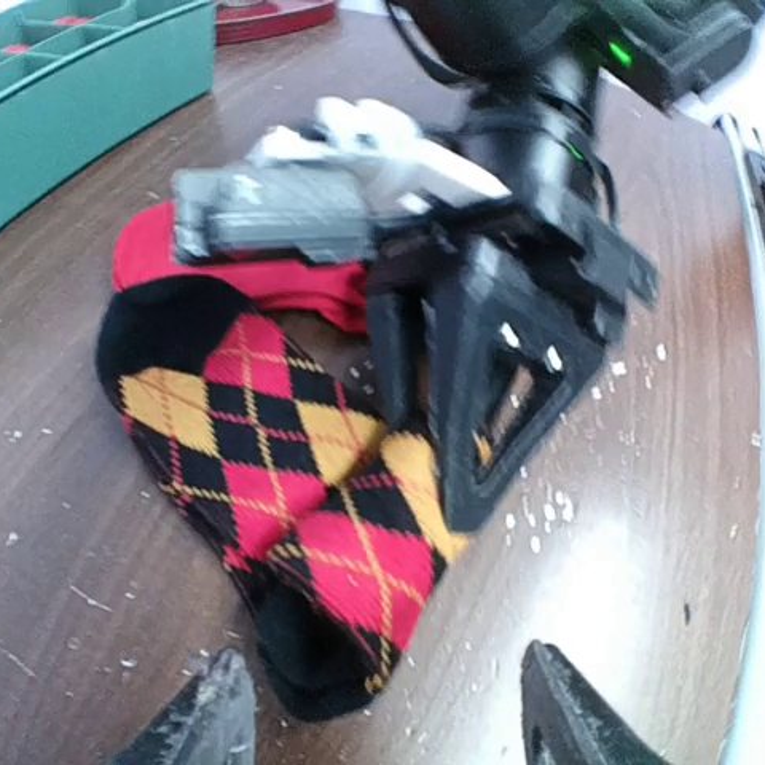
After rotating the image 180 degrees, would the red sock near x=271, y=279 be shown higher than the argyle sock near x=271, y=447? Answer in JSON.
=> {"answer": "no"}
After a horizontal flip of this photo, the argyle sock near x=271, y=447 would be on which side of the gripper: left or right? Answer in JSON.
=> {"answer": "right"}
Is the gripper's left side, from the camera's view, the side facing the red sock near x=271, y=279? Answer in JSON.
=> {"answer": "yes"}
